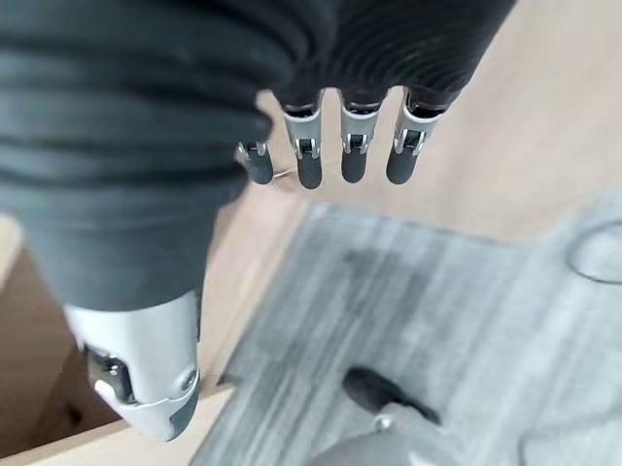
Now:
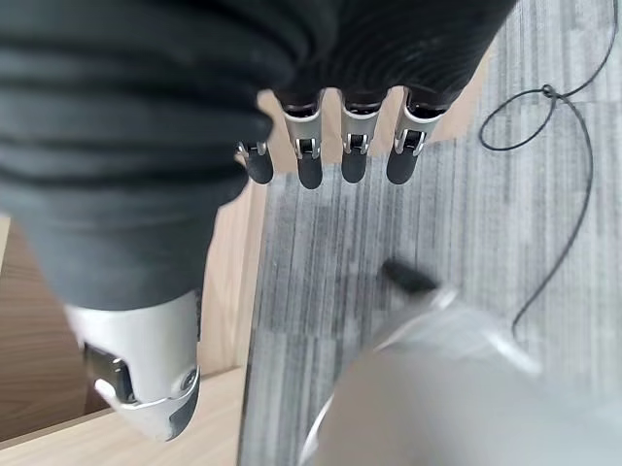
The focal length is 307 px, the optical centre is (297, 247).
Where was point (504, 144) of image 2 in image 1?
[563, 265]
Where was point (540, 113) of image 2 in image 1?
[617, 249]
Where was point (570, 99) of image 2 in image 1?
out of view
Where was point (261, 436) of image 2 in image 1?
[216, 435]
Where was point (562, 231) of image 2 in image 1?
[578, 382]
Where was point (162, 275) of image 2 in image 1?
on the gripper
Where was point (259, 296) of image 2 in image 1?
[257, 309]
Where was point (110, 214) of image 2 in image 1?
on the gripper
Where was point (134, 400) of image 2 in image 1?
on the gripper
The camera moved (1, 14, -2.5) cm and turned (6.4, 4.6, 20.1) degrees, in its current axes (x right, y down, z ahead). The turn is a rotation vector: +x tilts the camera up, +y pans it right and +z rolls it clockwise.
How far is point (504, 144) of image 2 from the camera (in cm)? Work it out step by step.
In image 1: (563, 265)
Lens distortion: small
With the camera's turn undone = (563, 265) rotated by (-6.4, -4.6, -20.1) degrees = (519, 214)
Parallax in y = 214 - 144 = 70 px
Pixels from centre = 214 - 247 = -33 px
Depth = (focal length * move down - pixels from centre * move ahead) / parallax = (307 * 14 - (-33) * (-2.5)) / 70 = (4298 - 82.5) / 70 = 4215.5 / 70 = 60.2 cm
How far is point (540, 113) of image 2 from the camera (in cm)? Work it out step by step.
In image 1: (617, 249)
Lens distortion: small
With the camera's turn undone = (617, 249) rotated by (-6.4, -4.6, -20.1) degrees = (555, 184)
Parallax in y = 184 - 113 = 71 px
Pixels from centre = 184 - 247 = -63 px
Depth = (focal length * move down - pixels from centre * move ahead) / parallax = (307 * 14 - (-63) * (-2.5)) / 71 = (4298 - 157.5) / 71 = 4140.5 / 71 = 58.3 cm
